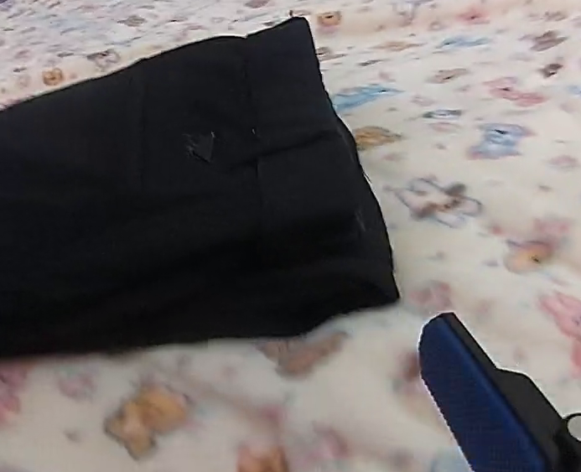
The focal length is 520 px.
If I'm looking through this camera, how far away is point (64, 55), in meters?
0.561
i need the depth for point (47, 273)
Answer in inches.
7.9
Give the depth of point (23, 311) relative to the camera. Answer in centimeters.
20.2
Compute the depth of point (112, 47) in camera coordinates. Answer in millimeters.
508
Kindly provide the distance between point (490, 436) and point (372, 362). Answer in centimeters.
10.8
